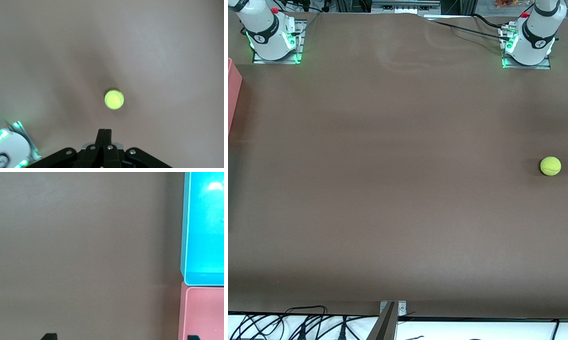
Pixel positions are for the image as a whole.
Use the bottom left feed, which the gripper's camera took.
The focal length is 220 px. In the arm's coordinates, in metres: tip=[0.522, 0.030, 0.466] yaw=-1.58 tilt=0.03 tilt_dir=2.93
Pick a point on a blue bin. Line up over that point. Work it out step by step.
Blue bin: pixel (185, 218)
Spot straight below the gripper: (134, 256)
Error right in the picture ≈ 0.131 m
Error up in the picture ≈ 0.102 m
Picture right, in the arm's axes = (cos(yaw), sin(yaw)) = (cos(-1.58), sin(-1.58)) = (-0.009, -1.000)
Picture up, in the arm's axes = (-sin(yaw), cos(yaw)) = (1.000, -0.009)
Move = error right · picture right + error up · picture up = 0.131 · (-0.009, -1.000) + 0.102 · (1.000, -0.009) = (0.101, -0.132) m
New position = tip + move = (0.522, 0.030) + (0.101, -0.132) = (0.623, -0.102) m
Distance to move = √(0.101² + (-0.132)²) = 0.166 m
Lined up before moving (within 0.02 m)? 0.166 ≥ 0.02, so no
